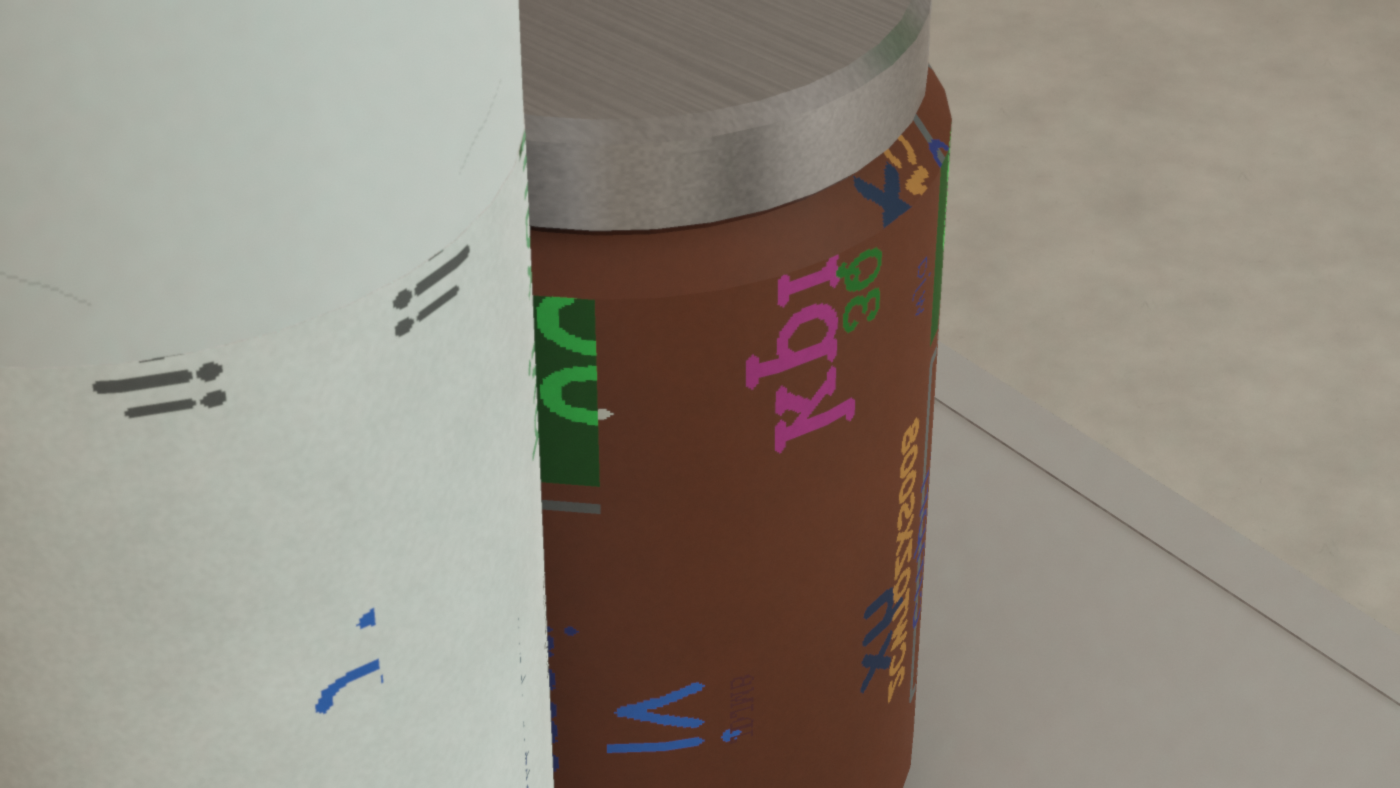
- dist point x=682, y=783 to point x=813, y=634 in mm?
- Around 26 mm.
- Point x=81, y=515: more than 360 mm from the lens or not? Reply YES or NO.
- NO.
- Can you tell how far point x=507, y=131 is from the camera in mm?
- Around 245 mm.
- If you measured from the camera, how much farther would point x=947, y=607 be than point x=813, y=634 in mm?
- Around 84 mm.
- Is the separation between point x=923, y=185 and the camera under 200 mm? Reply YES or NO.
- NO.
